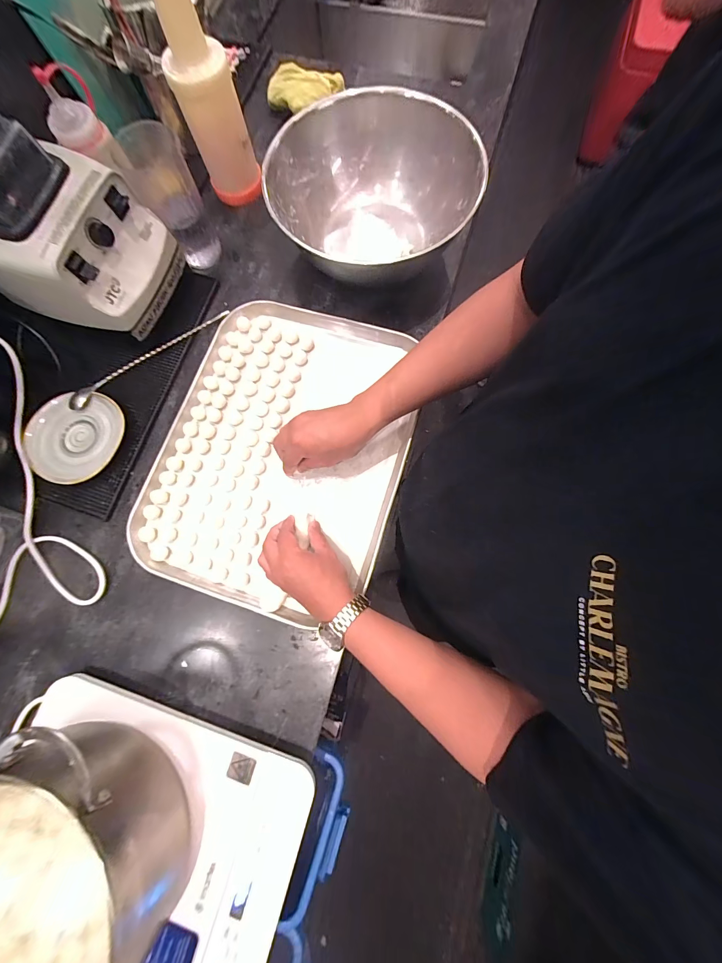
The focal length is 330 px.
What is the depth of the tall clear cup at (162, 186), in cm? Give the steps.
Edges: (136, 121), (200, 270)
Actual span across the line of sight ~ 25.8 cm
Apparent span = sqrt((200 - 136)**2 + (270 - 121)**2) = 162 px
Distance from the camera = focal length * actual span / apparent span = 330 * 25.8 / 162 = 52.6 cm
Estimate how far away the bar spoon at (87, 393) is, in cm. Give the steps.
Edges: (70, 409), (227, 309)
Actual span across the line of sight ~ 30.4 cm
Apparent span = sqrt((227 - 70)**2 + (409 - 309)**2) = 186 px
Distance from the camera = focal length * actual span / apparent span = 330 * 30.4 / 186 = 53.9 cm
